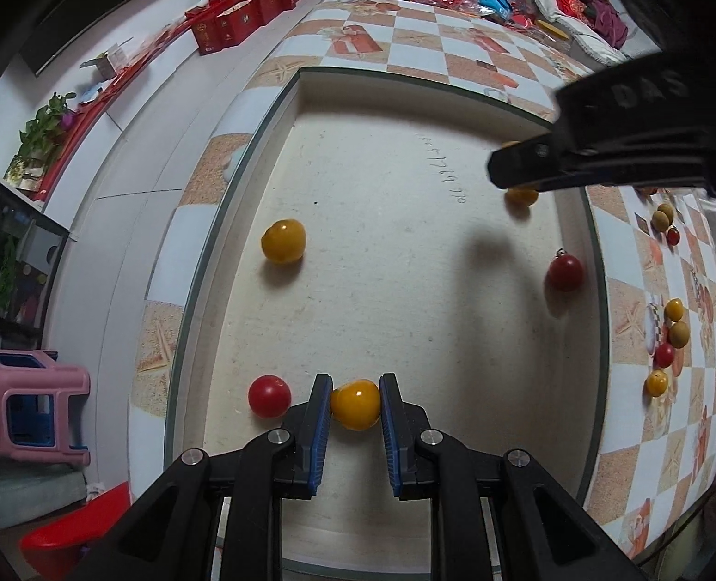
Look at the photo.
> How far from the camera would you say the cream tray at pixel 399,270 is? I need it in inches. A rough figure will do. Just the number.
6
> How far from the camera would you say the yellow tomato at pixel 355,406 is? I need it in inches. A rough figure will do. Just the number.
4
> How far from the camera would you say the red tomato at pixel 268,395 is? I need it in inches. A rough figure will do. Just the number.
4
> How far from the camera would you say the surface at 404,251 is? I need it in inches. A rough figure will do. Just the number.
6
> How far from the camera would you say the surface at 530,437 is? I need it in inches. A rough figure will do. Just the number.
5
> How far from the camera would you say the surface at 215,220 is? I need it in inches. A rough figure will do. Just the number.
5
